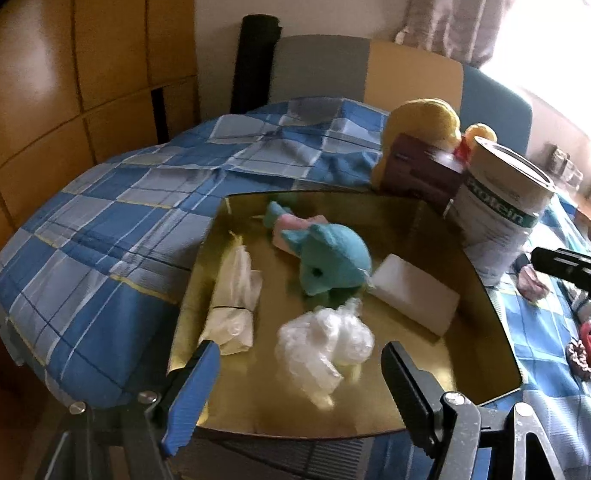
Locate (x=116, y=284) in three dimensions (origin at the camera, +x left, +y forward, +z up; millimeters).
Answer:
(225, 272, -49)

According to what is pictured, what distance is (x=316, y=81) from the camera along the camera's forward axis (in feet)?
2.936

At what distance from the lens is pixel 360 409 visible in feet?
0.578

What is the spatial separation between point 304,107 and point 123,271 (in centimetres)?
69.4

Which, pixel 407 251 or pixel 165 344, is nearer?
pixel 165 344

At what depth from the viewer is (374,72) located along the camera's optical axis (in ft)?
2.708

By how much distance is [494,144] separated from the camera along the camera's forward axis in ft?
0.861

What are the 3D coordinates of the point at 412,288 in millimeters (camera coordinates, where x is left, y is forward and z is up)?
(-120, 248, -48)

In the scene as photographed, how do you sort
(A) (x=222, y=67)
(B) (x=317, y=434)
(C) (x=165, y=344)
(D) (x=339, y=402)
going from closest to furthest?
(B) (x=317, y=434)
(D) (x=339, y=402)
(C) (x=165, y=344)
(A) (x=222, y=67)

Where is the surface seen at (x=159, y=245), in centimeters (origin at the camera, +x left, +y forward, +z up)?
(18.6, 33.0, -0.3)

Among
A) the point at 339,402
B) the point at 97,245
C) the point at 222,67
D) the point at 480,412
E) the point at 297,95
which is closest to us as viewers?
the point at 480,412

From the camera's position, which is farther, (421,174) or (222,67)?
(222,67)

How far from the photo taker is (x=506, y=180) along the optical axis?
0.698 ft

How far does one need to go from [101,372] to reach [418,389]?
272mm

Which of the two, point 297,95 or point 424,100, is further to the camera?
point 297,95

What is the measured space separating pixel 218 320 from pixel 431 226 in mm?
279

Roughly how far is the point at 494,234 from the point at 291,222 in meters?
0.240

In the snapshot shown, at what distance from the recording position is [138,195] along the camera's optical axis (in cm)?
44.4

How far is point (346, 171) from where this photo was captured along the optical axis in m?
0.491

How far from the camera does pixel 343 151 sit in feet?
1.820

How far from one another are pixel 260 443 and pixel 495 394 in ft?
0.692

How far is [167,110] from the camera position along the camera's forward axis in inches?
40.82

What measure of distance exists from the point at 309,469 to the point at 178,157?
0.645 m
